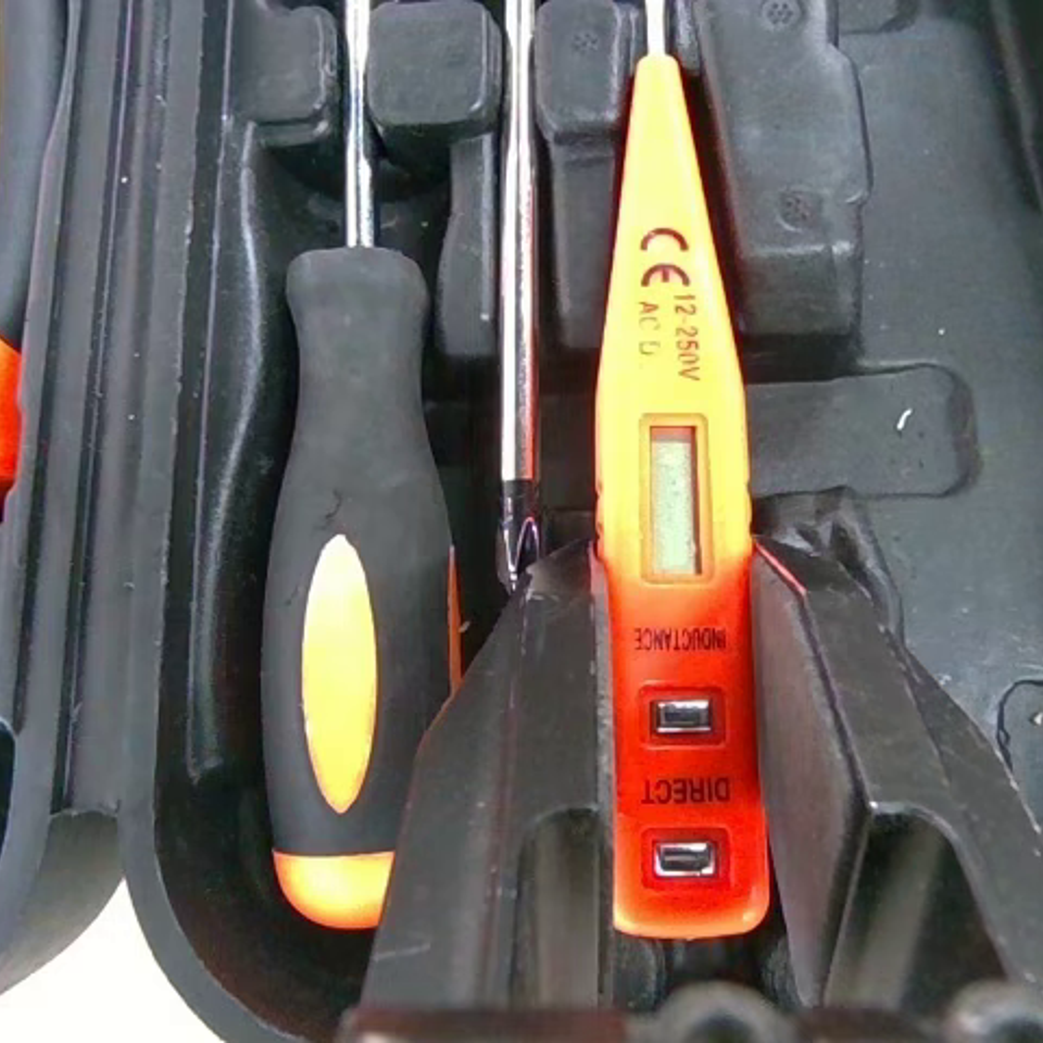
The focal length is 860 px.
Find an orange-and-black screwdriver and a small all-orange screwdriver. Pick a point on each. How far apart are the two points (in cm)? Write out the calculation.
Orange-and-black screwdriver: at (355, 655), depth: about 9.7 cm
Small all-orange screwdriver: at (670, 437), depth: about 9.4 cm
Offset across the image: about 4.3 cm
Depth offset = 9.7 - 9.4 = 0.3 cm
Distance = sqrt(offset across the image^2 + depth offset^2) = sqrt(4.3^2 + 0.3^2) = 4.3 cm
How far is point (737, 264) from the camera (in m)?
0.104
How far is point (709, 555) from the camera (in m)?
0.091
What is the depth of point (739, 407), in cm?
9.6
